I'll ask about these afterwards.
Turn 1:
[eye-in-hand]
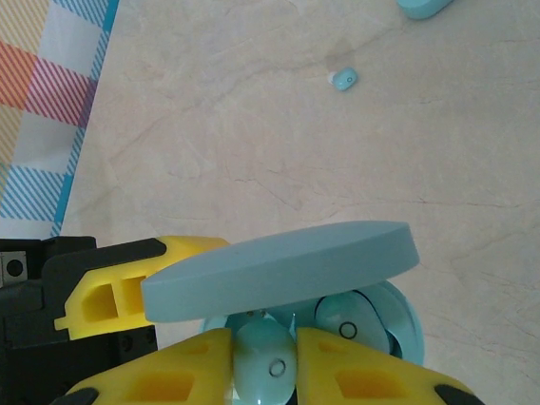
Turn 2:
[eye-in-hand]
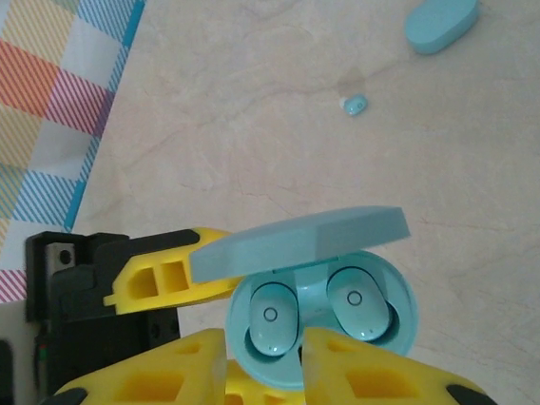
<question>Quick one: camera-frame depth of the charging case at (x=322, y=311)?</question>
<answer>11.3 cm</answer>
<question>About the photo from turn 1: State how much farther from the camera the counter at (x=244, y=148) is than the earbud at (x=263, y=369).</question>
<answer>31.9 cm</answer>
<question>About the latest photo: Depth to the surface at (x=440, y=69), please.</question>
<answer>33.1 cm</answer>
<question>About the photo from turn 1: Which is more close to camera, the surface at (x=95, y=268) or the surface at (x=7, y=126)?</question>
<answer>the surface at (x=95, y=268)</answer>
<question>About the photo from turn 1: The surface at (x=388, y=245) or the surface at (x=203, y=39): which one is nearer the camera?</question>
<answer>the surface at (x=388, y=245)</answer>
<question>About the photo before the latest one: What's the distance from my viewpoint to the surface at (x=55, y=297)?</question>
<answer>10.8 cm</answer>
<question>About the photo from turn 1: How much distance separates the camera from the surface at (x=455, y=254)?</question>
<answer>27.7 cm</answer>
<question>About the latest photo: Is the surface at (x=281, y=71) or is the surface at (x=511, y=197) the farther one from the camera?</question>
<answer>the surface at (x=281, y=71)</answer>
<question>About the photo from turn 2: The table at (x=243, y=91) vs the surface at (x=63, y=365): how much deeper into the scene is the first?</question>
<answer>33.0 cm</answer>
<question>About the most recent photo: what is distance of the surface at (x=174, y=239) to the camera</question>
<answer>13.1 cm</answer>
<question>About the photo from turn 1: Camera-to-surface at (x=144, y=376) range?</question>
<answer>6.8 cm</answer>
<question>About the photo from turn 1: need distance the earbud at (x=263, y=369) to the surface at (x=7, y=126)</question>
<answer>64.0 cm</answer>
